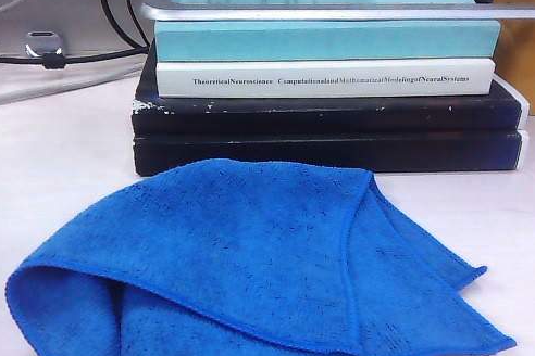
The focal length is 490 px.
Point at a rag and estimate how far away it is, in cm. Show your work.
Position in the image: (249, 304)
Edge pixels: (16, 323), (490, 323)
Size in the image = 490 - 16 = 474 px
Physical size ~ 21.8 cm
Depth = focal length * physical size / size in the image = 490 * 21.8 / 474 = 22.5 cm
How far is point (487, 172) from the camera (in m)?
0.384
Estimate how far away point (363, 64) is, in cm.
37.1
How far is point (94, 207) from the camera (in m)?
0.242
